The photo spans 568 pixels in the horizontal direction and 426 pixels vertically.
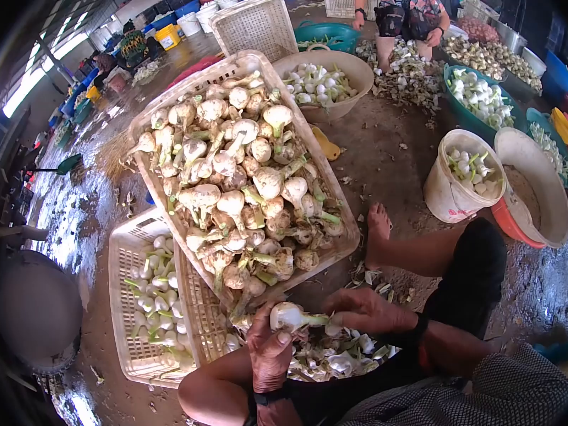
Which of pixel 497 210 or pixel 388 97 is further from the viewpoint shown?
pixel 388 97

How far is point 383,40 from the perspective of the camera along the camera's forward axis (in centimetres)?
86.1

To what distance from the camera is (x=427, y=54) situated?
86.8cm

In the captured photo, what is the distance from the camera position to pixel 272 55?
119.2cm

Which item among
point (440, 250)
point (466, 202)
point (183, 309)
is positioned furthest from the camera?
point (466, 202)

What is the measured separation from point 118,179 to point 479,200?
1904mm

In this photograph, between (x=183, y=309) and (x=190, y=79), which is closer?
(x=190, y=79)

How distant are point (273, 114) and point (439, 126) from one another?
0.950 metres

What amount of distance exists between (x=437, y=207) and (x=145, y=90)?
2.882 m

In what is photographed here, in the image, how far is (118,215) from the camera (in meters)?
1.085

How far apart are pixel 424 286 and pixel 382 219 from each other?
0.287 m

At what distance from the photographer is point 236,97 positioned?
1.291 ft

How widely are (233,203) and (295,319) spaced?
23.1cm

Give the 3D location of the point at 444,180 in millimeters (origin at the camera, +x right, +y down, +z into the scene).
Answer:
(488, -105, 530)

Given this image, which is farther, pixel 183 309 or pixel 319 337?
pixel 319 337

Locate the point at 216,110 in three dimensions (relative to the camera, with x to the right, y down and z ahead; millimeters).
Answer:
(-134, -200, 378)

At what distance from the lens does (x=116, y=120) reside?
1.772 meters

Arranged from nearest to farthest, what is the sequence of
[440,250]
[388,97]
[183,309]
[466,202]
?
[440,250] < [183,309] < [466,202] < [388,97]

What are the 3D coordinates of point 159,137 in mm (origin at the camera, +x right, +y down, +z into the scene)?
(-278, -168, 407)

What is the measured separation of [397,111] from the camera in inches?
35.28

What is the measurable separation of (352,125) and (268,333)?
91.2cm

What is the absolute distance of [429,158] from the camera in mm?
788

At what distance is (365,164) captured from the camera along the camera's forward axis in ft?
2.708
